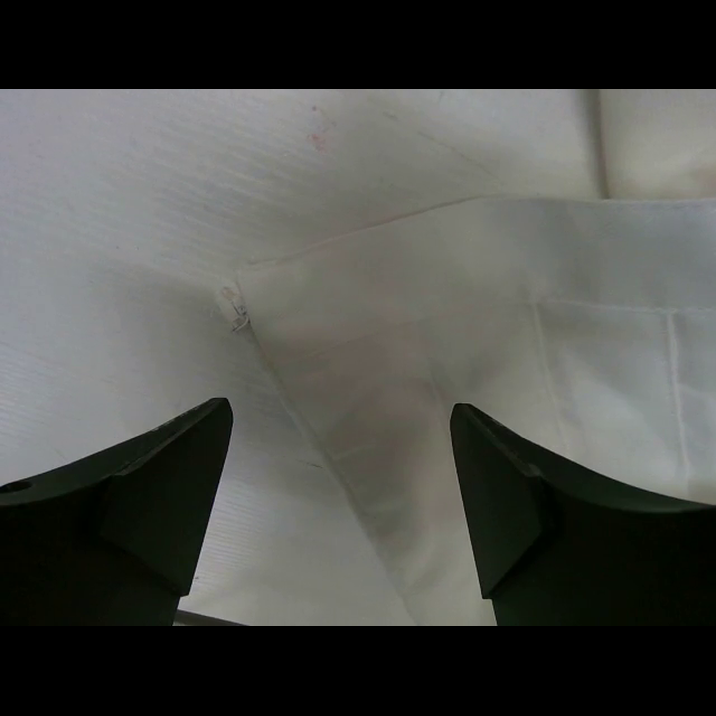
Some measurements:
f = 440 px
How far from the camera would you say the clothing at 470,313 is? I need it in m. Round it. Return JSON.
{"value_m": 0.15}

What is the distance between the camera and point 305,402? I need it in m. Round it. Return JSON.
{"value_m": 0.17}

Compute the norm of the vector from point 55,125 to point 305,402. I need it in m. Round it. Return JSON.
{"value_m": 0.11}

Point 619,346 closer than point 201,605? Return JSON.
{"value": true}

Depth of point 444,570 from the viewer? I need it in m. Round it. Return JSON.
{"value_m": 0.23}

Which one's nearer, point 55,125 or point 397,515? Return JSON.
{"value": "point 55,125"}

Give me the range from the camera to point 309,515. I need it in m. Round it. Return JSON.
{"value_m": 0.21}

